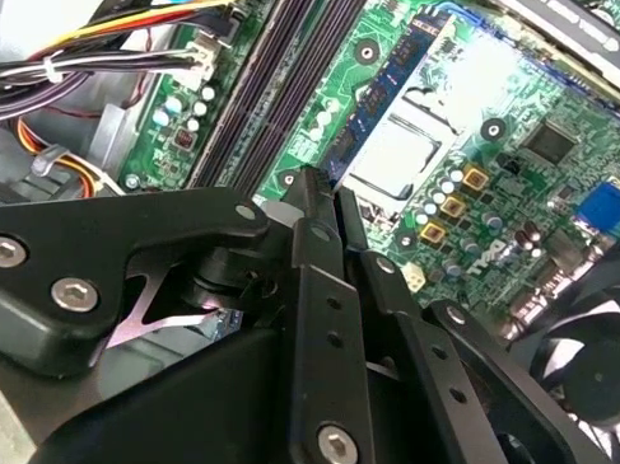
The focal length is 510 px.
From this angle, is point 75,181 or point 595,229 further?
point 595,229

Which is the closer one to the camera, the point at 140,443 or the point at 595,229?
the point at 140,443

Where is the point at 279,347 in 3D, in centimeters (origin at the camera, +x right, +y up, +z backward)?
(-0.5, -2.0, -8.7)

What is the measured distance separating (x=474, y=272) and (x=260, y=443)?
0.830ft

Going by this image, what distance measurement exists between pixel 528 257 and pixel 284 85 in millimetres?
170

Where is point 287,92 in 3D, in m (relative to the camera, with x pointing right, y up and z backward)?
(-0.011, 0.067, -0.243)

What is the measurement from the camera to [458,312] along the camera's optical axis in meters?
0.130

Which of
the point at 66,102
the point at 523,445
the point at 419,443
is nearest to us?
the point at 419,443

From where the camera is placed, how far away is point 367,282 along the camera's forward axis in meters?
0.122

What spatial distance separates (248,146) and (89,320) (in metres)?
0.195

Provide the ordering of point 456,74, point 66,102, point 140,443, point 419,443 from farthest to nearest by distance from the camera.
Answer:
point 66,102 → point 456,74 → point 419,443 → point 140,443

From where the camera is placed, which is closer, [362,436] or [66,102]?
[362,436]

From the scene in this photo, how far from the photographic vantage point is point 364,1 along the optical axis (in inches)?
8.84

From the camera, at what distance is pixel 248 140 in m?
0.254

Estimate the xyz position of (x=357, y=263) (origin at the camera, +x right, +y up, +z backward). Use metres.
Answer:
(0.012, -0.008, -0.136)

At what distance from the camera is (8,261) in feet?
0.231

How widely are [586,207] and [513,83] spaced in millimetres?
82

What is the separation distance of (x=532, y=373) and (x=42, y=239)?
9.32 inches

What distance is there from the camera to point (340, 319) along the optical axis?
9.2 centimetres

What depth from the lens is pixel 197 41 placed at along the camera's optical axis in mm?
217

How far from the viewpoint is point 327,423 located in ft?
0.222

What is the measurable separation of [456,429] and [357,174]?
195 mm

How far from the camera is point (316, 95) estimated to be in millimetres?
249
